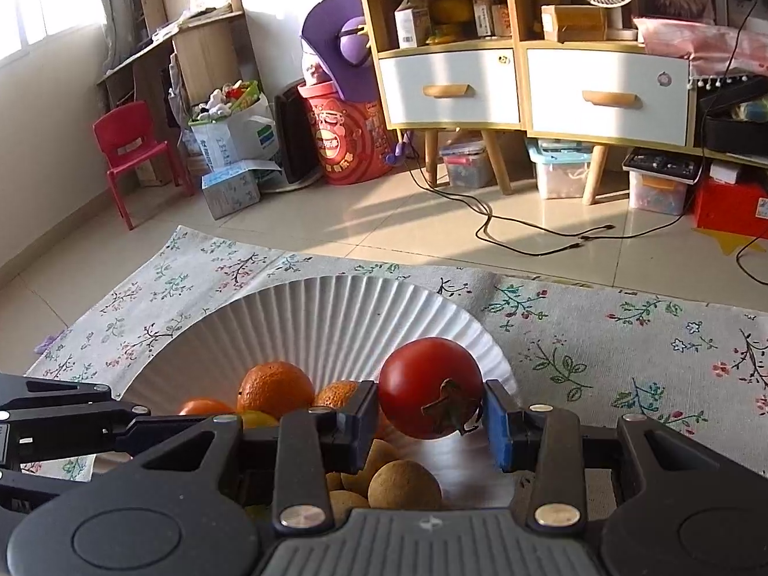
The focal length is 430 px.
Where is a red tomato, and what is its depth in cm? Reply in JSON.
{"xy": [431, 386], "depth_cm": 13.0}
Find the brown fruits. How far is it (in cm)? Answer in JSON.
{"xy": [404, 485], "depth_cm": 13.3}
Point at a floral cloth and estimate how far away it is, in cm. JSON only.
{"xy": [694, 360], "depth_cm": 20.2}
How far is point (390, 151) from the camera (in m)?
1.344
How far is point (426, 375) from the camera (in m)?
0.131
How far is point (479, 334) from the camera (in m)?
0.195
